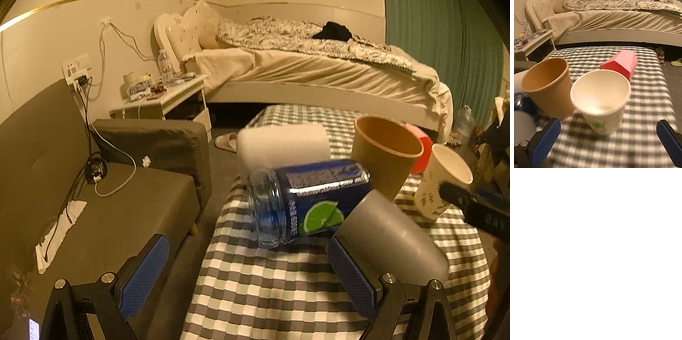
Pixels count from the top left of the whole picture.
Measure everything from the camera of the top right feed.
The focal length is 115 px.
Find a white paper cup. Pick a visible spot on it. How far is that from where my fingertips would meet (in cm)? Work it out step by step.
Where the fingertips would meet: pixel (610, 117), depth: about 12.9 cm
White paper cup: pixel (601, 97), depth: about 16.7 cm
Ahead = object depth - fingertip depth = 16.7 - 12.9 = 3.8 cm
Right of the fingertips: about -1.3 cm
Down from the fingertips: about -2.0 cm
Straight-line distance = sqrt(ahead^2 + right^2 + down^2) = sqrt(3.8^2 + (-1.3)^2 + (-2.0)^2) = 4.5 cm
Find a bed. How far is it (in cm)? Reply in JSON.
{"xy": [628, 22], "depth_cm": 96.4}
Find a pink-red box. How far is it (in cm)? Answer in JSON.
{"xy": [620, 64], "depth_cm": 20.0}
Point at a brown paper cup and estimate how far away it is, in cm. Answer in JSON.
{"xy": [549, 87], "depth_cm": 13.8}
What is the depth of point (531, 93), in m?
0.13
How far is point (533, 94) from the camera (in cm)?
13.5
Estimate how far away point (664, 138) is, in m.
0.09
